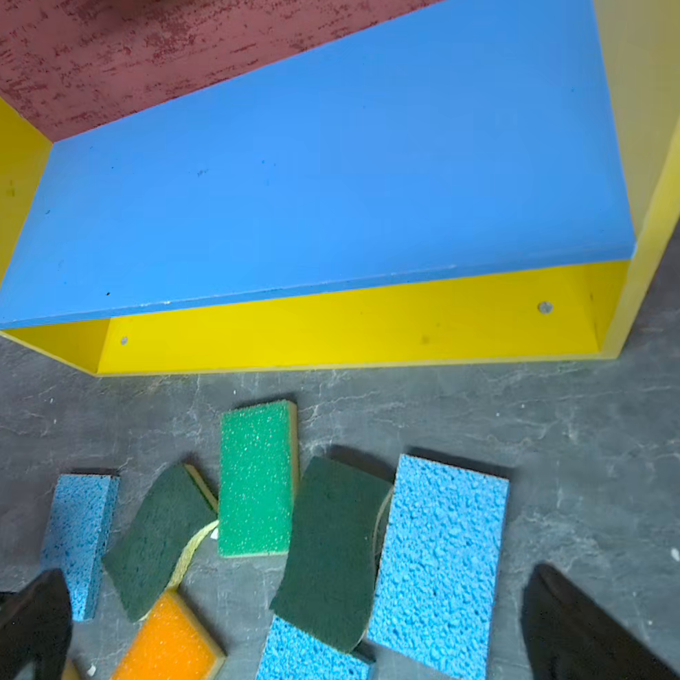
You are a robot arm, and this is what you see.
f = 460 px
Would a straight-line move of 10 cm from the gripper's fingertips be enough to reach the scourer @ (327, 589)? (yes/no)
No.
To reach the scourer @ (327, 589), does the light blue sponge @ (432, 609) need to go left or right, judging by the image?
left
